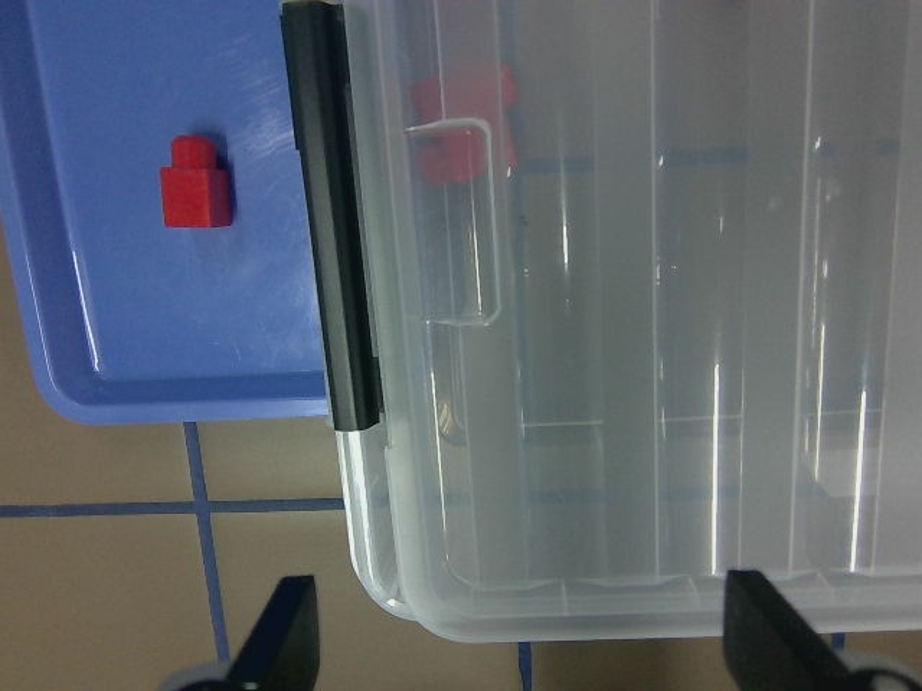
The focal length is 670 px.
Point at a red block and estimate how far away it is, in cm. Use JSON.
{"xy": [195, 182], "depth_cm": 42.0}
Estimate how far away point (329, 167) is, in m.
0.27
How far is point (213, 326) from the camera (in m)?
0.47
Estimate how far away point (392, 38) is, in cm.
27.5
